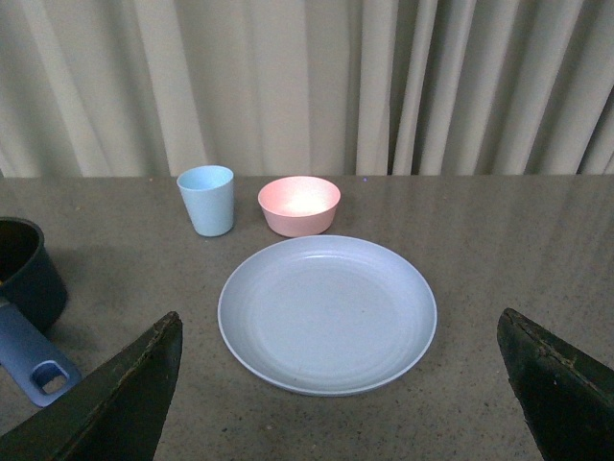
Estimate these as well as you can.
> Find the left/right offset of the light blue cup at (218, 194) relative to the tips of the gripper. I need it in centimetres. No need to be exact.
left 13
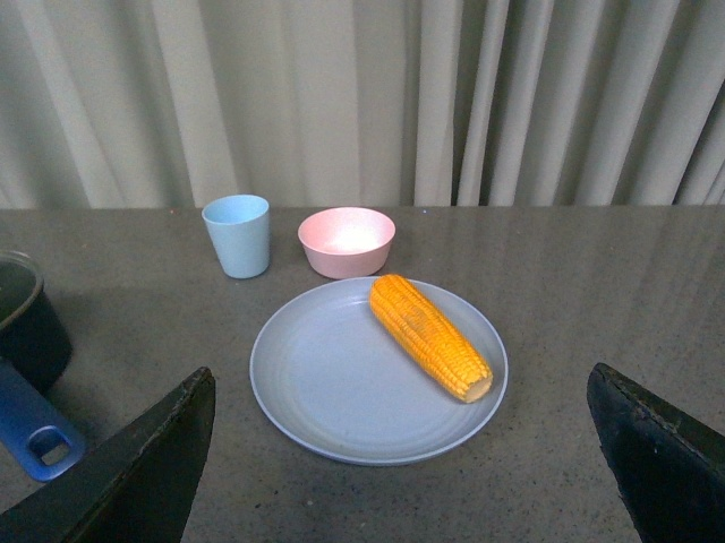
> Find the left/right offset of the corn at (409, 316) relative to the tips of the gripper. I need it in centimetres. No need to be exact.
right 3
